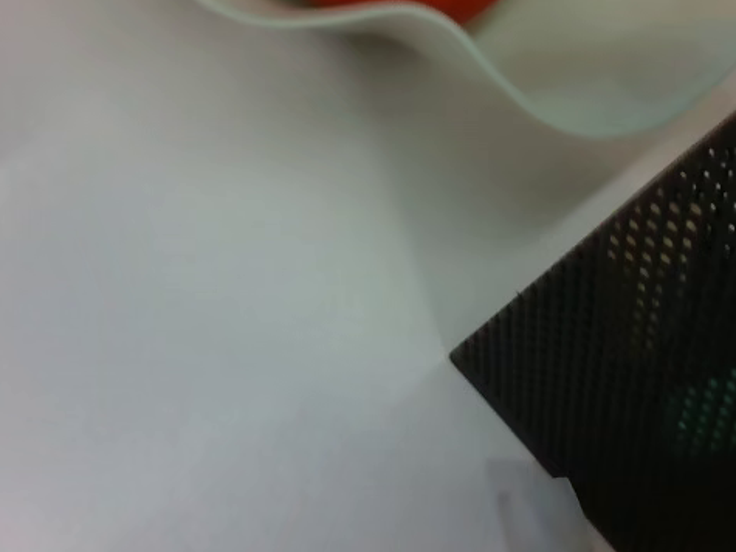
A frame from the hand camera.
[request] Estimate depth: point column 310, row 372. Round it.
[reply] roughly 0.19 m
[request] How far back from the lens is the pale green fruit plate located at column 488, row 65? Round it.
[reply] roughly 0.18 m
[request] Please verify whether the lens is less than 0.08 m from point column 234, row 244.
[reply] no
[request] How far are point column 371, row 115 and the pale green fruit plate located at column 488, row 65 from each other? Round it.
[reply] roughly 0.05 m
